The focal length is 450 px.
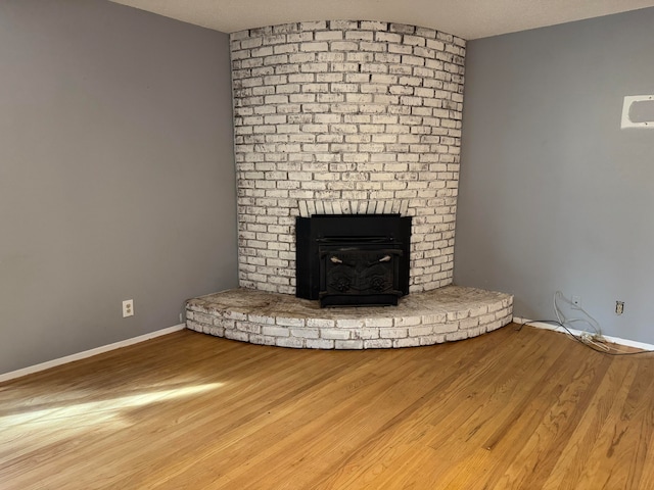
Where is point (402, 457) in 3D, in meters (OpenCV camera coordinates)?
(0.33, 0.95, 2.02)

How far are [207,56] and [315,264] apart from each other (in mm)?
1899

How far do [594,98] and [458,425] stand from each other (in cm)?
264

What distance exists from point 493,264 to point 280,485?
113 inches

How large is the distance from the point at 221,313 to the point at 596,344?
283cm

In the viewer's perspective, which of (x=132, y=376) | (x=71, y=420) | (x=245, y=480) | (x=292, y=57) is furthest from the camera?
(x=292, y=57)

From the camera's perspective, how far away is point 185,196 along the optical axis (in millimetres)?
3615

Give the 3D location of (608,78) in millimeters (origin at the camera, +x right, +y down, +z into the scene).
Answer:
(2054, -1219, 3316)

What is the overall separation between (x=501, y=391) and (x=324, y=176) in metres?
2.04

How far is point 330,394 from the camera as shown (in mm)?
2609

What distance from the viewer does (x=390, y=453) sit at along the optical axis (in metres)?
2.05

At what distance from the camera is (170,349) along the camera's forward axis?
326 cm

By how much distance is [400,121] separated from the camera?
3.70 m

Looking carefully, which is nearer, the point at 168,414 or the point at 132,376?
the point at 168,414

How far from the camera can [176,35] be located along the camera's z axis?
3.42 meters

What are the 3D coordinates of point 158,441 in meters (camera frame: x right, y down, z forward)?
(-0.79, 0.92, 2.13)

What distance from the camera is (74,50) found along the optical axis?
9.34 ft

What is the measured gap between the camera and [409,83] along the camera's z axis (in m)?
3.66

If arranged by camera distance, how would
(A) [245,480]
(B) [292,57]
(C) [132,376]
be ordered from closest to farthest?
(A) [245,480] → (C) [132,376] → (B) [292,57]

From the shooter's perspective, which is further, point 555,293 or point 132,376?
point 555,293

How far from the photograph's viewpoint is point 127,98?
3156mm

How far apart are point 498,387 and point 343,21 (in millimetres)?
2805

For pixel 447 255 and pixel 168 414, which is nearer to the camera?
pixel 168 414
